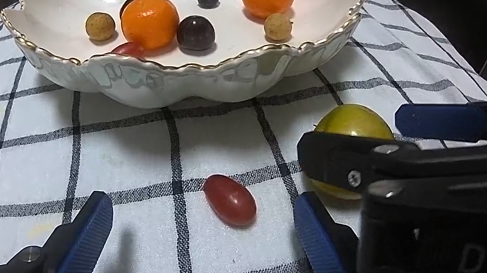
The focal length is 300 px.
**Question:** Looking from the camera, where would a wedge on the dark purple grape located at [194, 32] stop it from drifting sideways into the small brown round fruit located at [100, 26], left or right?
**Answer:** left

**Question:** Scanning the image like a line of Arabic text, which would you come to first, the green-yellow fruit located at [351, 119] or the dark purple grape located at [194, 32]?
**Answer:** the green-yellow fruit

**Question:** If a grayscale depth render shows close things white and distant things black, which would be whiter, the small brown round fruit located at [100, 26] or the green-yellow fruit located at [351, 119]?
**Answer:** the green-yellow fruit

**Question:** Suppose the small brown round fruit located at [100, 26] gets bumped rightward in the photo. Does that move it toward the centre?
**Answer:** yes

